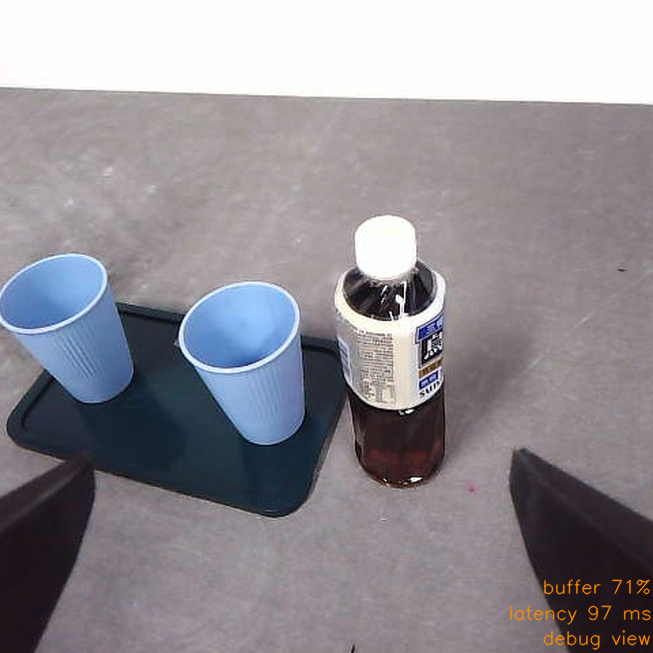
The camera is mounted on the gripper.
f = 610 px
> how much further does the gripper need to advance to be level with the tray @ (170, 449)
30.3 centimeters
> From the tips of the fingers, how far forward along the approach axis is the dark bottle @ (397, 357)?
19.6 centimeters
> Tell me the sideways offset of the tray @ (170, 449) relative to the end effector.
Left: 10.2 centimeters
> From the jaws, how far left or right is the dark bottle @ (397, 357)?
Right: 5.1 centimeters
